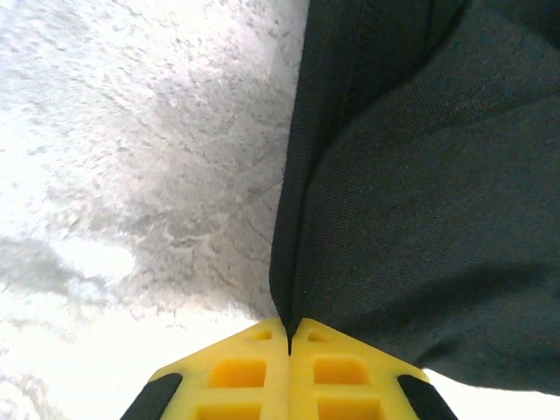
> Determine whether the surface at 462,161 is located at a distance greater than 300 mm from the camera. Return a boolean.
false
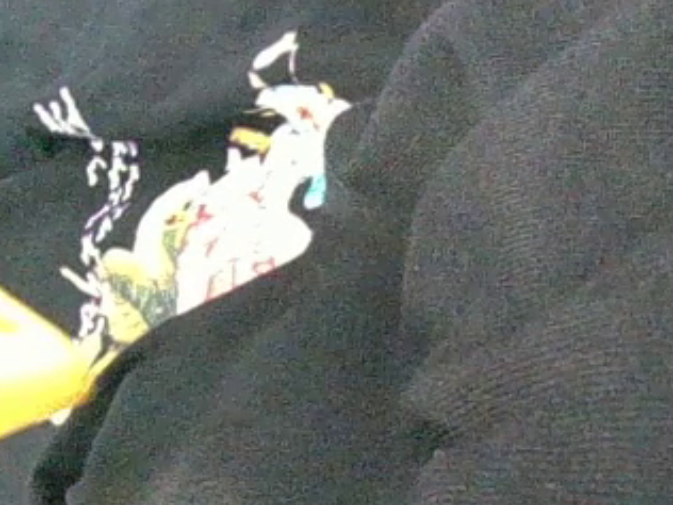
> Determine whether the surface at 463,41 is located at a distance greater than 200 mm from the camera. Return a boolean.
false
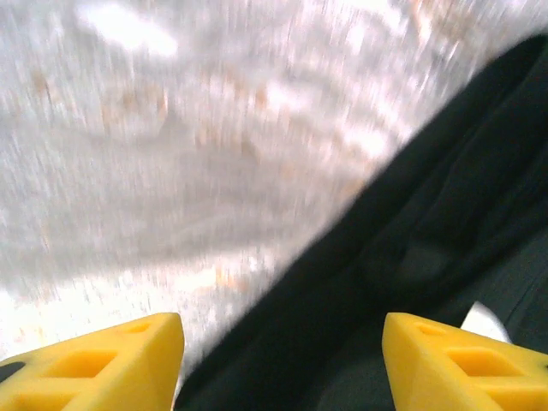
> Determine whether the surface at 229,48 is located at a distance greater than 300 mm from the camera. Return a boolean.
false
